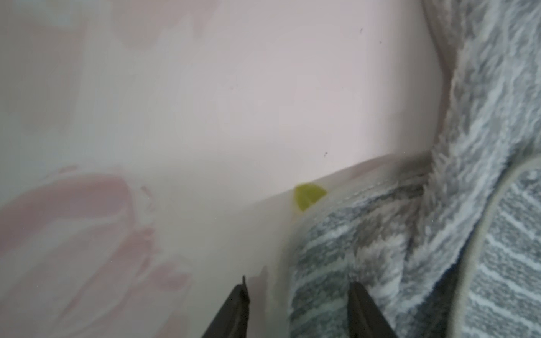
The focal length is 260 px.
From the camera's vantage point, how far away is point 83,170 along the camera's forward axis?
0.093 metres

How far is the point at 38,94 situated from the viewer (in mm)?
90

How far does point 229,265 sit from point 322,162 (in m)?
0.051

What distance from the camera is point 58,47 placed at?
0.292 feet

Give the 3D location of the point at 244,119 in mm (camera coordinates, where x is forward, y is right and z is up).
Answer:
(97, -9, 18)

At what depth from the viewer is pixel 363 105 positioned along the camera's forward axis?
102 millimetres

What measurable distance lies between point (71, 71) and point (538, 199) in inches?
7.30

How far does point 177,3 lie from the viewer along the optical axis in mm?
91

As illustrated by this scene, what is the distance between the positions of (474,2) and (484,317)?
11.6cm

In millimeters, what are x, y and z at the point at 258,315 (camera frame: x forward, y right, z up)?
(106, -4, -53)

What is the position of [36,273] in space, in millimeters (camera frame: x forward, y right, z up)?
(95, -75, -31)

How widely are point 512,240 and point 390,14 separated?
0.103 metres

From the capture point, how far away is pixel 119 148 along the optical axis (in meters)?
0.094

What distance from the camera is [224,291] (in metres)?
0.103

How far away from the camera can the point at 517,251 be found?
101 mm

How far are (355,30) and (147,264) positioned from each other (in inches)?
4.49

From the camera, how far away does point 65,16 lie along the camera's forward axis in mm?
88

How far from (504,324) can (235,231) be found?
0.120 m
